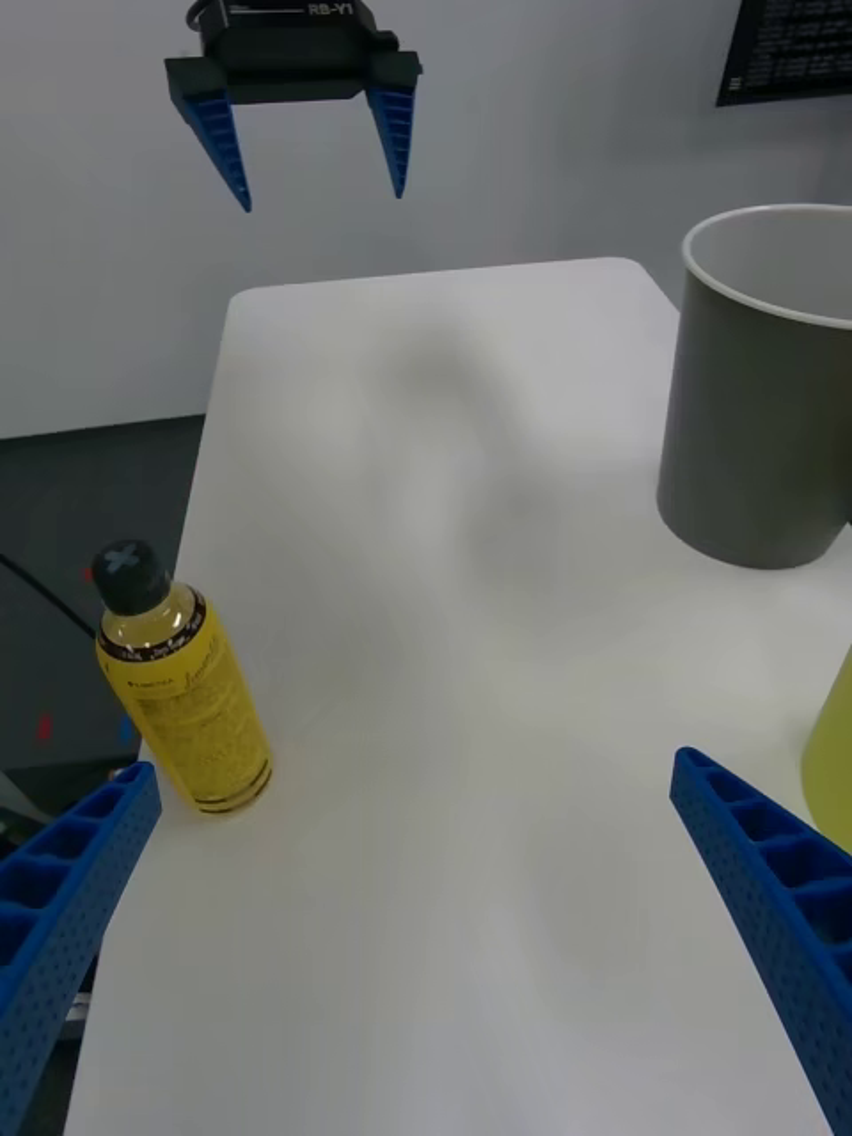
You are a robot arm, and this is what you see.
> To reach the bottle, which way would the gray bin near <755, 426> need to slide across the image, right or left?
Left
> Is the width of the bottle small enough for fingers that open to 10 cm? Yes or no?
Yes
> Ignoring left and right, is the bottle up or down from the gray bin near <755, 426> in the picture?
Down
